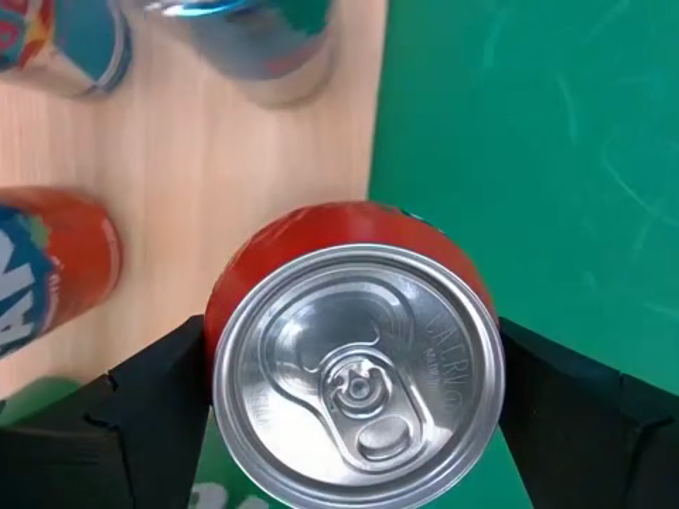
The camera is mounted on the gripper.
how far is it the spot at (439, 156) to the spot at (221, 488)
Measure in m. 0.197
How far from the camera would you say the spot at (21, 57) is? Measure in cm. 14.5
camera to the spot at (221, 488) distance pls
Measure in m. 0.157
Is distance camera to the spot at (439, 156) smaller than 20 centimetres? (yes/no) no
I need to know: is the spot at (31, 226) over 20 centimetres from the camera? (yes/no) no
